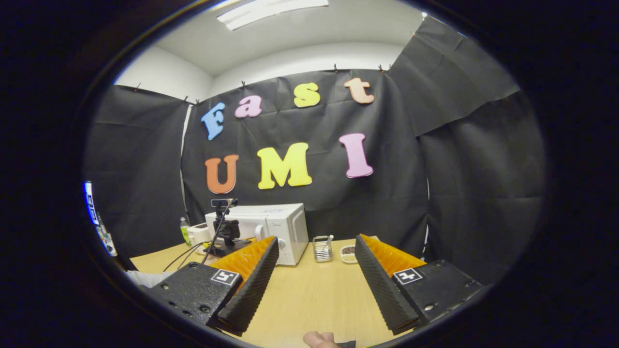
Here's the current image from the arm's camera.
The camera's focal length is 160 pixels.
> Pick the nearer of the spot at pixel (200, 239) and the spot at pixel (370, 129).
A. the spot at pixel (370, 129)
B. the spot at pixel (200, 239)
B
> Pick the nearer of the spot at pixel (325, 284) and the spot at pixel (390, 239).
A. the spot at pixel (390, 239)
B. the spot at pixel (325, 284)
B
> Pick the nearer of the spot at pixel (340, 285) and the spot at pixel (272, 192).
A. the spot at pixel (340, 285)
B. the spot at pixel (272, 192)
A
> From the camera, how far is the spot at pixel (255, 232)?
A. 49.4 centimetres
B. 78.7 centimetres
A
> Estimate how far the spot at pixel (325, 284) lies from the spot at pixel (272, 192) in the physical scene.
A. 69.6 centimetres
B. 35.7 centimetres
A
